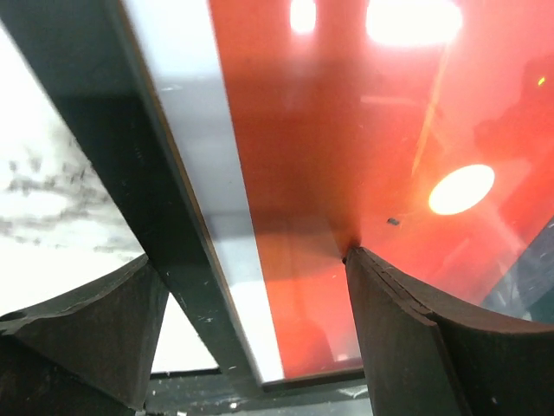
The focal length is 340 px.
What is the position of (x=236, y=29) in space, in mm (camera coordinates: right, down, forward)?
(-10, -43, 78)

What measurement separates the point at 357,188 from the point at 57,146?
0.324 feet

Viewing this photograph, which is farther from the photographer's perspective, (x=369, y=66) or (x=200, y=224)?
(x=200, y=224)

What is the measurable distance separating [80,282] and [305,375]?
186 mm

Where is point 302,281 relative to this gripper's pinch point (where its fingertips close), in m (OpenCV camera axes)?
(0.018, 0.014, 0.014)

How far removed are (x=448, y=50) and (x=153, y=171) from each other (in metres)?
0.087

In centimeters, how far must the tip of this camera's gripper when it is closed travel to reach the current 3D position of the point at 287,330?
7.6

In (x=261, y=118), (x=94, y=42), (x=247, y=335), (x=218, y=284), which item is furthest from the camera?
(x=247, y=335)

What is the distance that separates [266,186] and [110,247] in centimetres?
7.7

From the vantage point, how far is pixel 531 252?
0.168 metres

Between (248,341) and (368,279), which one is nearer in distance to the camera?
(368,279)

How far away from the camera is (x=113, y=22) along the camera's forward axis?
71mm

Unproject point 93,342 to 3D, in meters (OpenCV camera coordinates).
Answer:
(-0.044, 0.031, 0.079)

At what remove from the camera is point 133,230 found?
0.115 m

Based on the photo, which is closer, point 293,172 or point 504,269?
point 293,172

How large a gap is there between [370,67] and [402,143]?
2.9cm

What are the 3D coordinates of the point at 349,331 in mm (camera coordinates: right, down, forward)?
(44, 76, 215)

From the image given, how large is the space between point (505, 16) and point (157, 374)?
0.992 feet

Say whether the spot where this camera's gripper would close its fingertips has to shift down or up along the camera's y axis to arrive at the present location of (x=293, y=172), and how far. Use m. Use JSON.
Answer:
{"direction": "up", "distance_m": 0.032}

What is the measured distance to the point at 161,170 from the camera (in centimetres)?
9.9

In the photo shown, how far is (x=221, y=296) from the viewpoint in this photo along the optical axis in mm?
153

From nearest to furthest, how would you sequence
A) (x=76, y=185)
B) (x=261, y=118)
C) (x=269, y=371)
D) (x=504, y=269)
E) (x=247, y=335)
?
(x=261, y=118) < (x=76, y=185) < (x=504, y=269) < (x=247, y=335) < (x=269, y=371)

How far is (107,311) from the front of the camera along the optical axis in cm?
8.6

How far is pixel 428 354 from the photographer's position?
7.0 centimetres

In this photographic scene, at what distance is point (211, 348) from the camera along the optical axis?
192 mm

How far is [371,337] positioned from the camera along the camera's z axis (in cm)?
11.1

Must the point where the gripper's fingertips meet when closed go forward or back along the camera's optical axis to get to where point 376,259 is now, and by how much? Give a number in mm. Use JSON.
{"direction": "back", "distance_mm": 27}
